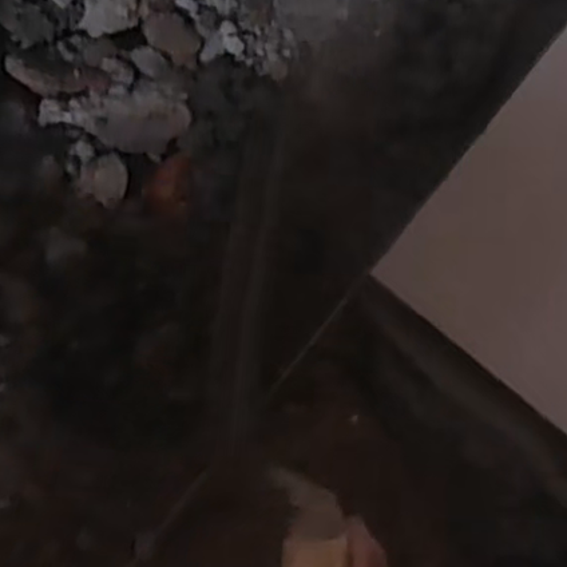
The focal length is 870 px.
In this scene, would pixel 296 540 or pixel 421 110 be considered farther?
pixel 421 110

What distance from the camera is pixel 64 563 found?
0.466 meters

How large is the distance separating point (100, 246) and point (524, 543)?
0.267 m

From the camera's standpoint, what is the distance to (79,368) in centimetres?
44.8

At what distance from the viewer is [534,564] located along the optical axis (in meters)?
0.458

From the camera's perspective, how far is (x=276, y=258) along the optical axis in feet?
1.458

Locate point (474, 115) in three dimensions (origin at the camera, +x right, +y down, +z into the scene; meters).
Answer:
(0.098, -0.086, 0.435)

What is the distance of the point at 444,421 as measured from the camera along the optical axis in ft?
1.423

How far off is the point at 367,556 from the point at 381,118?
210mm

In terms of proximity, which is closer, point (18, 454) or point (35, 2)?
point (35, 2)

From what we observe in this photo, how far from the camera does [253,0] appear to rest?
439 millimetres

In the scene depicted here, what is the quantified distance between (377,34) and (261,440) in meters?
0.217

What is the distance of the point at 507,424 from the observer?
43.4 cm

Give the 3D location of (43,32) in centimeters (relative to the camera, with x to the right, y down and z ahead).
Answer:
(-10.8, -11.5, 40.8)

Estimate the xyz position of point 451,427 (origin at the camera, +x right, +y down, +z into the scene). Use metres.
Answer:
(0.085, 0.072, 0.435)

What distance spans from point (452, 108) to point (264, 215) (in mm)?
110

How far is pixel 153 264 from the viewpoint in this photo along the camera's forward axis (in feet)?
1.439

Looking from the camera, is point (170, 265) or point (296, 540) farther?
point (170, 265)

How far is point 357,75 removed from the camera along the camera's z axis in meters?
0.441

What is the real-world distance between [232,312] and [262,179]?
68 mm

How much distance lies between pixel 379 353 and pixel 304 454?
7.3 centimetres
